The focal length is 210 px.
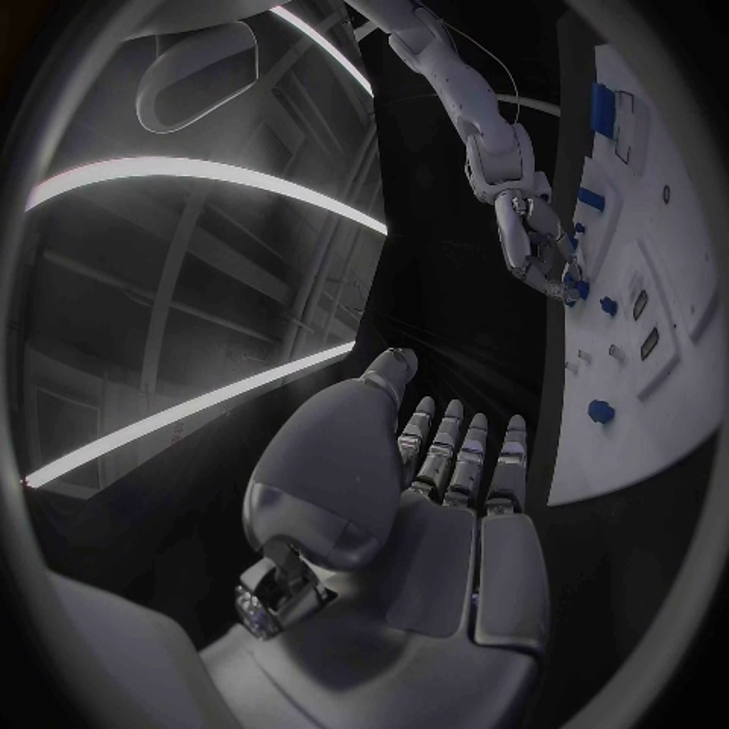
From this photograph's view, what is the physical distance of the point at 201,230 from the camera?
4.528 ft

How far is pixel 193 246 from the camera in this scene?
4.496 feet

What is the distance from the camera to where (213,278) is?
1.63 meters

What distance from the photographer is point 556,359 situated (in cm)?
23.9

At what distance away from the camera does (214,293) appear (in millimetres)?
1683

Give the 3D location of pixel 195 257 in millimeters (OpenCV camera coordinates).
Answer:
(-1579, -791, 1416)

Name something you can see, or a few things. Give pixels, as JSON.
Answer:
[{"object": "board", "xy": [638, 410]}]

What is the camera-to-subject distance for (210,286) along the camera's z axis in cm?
162.4

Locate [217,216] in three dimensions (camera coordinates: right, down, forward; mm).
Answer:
(-1424, -1134, 1479)

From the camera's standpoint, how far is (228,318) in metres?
1.88

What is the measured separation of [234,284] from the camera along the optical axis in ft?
6.00
